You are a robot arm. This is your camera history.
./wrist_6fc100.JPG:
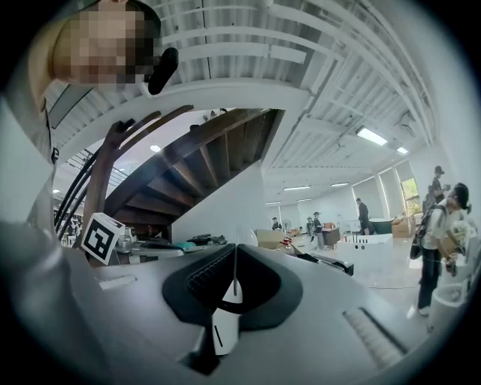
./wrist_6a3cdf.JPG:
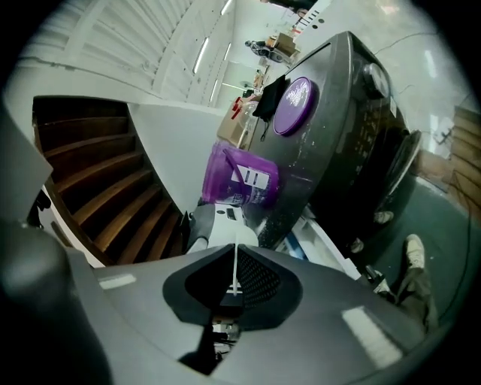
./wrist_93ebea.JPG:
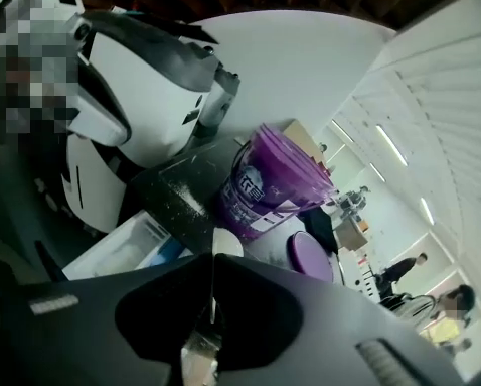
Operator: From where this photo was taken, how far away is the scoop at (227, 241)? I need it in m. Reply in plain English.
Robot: Its depth is about 0.13 metres.
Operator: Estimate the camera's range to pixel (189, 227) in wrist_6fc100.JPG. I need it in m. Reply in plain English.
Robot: About 1.85 metres.
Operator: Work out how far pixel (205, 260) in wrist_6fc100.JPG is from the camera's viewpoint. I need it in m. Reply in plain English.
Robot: 0.07 metres, roughly.
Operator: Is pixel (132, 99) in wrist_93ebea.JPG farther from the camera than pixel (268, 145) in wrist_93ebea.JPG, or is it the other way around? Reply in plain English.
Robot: The farther one is pixel (132, 99) in wrist_93ebea.JPG.
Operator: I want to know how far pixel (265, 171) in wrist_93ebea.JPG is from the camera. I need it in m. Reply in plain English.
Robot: Estimated at 0.21 metres.
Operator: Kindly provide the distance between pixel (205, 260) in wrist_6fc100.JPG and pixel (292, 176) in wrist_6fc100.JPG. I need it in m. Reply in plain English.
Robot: That's roughly 3.81 metres.
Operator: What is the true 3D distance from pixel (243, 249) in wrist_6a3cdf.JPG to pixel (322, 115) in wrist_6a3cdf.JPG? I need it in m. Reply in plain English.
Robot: It comes to 0.24 metres.
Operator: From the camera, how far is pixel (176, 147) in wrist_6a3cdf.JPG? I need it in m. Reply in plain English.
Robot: Around 1.37 metres.
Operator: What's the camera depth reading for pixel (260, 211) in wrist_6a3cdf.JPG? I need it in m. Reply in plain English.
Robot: Its depth is about 0.31 metres.
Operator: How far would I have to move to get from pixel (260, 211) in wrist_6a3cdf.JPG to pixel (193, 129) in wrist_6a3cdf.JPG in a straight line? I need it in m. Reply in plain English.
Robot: 1.46 metres or so.
